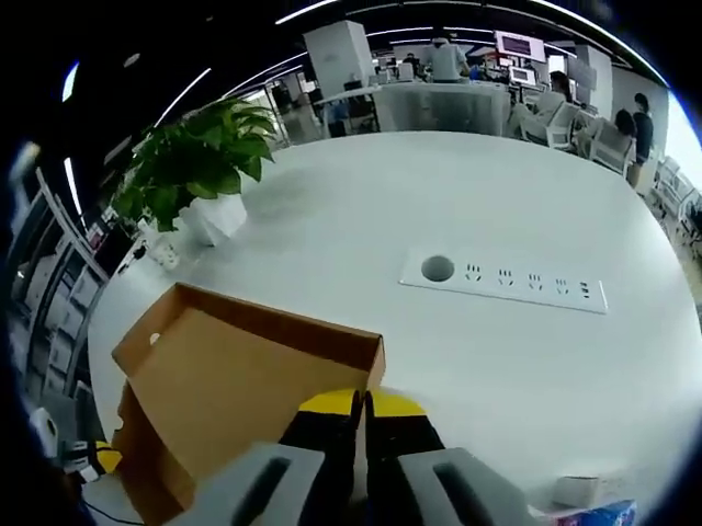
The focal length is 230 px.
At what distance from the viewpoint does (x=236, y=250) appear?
0.410 metres

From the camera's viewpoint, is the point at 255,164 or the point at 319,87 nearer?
the point at 255,164

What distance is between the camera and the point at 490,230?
0.972 ft

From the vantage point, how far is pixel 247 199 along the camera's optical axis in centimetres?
56.1

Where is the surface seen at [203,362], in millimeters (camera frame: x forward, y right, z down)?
(194, -169, 85)

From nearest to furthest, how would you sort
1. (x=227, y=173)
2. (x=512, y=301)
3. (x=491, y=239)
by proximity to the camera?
(x=512, y=301)
(x=491, y=239)
(x=227, y=173)

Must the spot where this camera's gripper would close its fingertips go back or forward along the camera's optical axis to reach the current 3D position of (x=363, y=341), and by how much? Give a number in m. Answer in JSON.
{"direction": "forward", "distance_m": 0.019}

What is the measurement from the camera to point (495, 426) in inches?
6.03

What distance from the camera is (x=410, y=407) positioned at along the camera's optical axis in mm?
90

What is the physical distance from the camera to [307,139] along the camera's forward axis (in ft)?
12.847

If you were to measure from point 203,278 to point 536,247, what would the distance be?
1.902 ft

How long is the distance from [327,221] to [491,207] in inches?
11.12

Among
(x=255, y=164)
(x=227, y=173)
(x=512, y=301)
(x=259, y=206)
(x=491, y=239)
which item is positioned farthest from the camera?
(x=259, y=206)

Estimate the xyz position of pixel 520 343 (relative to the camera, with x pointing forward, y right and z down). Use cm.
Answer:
(19.4, 16.4, 6.3)

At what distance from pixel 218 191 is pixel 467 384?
0.457 metres

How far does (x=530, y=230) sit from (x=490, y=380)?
0.785 ft

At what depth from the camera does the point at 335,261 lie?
32.3cm

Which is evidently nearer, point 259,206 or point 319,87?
point 259,206

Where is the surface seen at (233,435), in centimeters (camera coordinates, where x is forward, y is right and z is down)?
(13.9, -10.7, 12.7)

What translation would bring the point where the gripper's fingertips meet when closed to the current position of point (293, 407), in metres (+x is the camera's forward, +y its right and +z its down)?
(0.026, -0.064, 0.040)

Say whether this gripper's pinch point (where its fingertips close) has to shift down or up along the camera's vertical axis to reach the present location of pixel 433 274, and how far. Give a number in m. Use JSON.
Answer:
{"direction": "up", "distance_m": 0.065}

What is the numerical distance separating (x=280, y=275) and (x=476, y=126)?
78.4 centimetres

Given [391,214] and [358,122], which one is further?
[358,122]

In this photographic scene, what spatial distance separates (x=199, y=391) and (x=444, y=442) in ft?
0.779

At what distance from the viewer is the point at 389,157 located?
51.7cm

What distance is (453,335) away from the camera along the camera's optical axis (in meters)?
0.220

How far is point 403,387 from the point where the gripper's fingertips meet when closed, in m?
0.089
